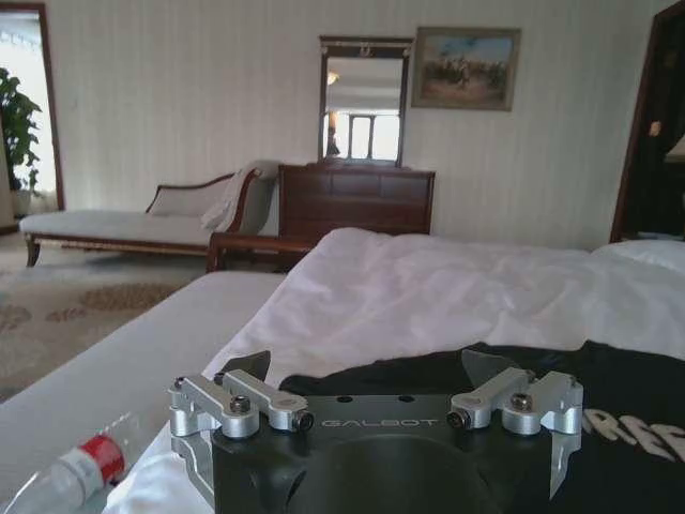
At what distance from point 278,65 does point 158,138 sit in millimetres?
1226

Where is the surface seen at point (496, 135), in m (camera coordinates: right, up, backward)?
(1.250, 1.044, -3.469)

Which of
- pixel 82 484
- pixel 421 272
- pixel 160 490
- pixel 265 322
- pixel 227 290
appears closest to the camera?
pixel 160 490

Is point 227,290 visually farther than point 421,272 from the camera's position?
Yes

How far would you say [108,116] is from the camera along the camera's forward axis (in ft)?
12.025

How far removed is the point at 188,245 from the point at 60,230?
3.282 feet

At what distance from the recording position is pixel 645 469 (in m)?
0.395

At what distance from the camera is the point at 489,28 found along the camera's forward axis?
3299mm

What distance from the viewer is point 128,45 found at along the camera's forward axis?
352.8 cm

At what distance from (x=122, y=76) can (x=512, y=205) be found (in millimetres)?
3505

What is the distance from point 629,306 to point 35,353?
2.229 m

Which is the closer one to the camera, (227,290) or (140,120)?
(227,290)

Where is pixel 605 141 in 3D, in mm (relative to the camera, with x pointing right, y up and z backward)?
(2122, 978, -3410)

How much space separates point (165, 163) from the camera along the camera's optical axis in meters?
3.718

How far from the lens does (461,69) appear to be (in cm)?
337.0

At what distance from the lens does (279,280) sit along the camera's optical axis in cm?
163.2

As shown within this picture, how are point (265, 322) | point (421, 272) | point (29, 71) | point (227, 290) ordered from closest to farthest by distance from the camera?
1. point (265, 322)
2. point (421, 272)
3. point (227, 290)
4. point (29, 71)

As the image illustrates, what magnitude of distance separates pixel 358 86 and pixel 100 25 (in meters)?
2.231

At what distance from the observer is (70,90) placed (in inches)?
143.36

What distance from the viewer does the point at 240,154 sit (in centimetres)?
365.9

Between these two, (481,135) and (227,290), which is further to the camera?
(481,135)

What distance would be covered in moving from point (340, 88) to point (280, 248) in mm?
2180

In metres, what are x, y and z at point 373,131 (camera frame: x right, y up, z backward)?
(0.237, 1.090, -3.512)
